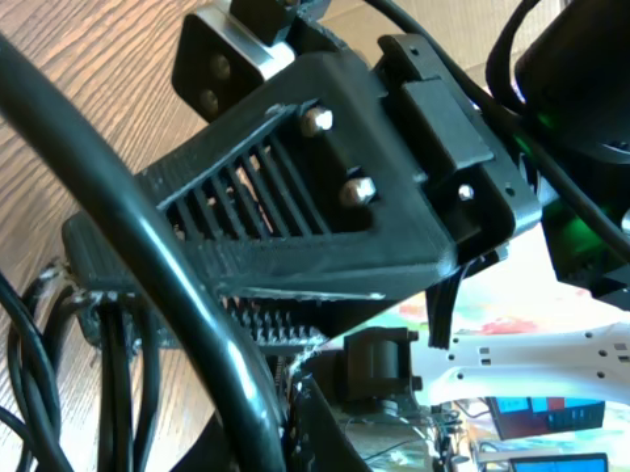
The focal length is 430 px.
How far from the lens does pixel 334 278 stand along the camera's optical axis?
0.09 metres

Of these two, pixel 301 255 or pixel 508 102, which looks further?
pixel 508 102

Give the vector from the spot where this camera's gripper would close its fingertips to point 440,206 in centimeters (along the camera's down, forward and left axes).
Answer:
(-4.2, 1.8, -4.1)

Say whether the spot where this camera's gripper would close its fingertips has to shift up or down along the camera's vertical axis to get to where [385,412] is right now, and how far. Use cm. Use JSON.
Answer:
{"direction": "down", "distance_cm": 13.3}

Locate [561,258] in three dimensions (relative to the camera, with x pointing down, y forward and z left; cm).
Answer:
(1.1, 20.7, -11.4)

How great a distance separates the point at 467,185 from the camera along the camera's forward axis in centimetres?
11.0

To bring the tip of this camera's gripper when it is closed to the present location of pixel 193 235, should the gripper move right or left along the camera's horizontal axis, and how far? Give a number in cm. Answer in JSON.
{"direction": "left", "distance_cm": 1.7}

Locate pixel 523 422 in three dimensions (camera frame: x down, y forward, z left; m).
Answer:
(0.692, 1.627, -0.766)

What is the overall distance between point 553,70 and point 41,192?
0.29 metres

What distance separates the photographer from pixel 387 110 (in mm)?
113

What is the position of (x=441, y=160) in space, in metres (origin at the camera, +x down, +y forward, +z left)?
(-0.018, 0.106, -0.030)

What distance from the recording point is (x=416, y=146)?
11.0cm

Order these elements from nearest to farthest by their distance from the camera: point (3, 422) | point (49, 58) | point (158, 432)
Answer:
1. point (3, 422)
2. point (49, 58)
3. point (158, 432)

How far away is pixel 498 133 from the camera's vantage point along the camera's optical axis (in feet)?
0.54

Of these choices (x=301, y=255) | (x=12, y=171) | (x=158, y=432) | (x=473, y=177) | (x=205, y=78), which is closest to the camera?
(x=301, y=255)

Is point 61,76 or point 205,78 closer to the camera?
point 205,78

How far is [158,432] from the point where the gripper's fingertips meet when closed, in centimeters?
28.8

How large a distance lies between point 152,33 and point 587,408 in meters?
1.74

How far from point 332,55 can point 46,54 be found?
0.28 metres

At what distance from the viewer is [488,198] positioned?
0.11 meters

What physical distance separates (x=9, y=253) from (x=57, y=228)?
3.8 centimetres

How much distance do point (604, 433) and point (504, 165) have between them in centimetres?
228.6

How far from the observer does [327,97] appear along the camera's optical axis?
105mm

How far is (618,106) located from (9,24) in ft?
1.13

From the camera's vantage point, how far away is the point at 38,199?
0.881 feet

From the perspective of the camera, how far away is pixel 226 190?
0.10 meters
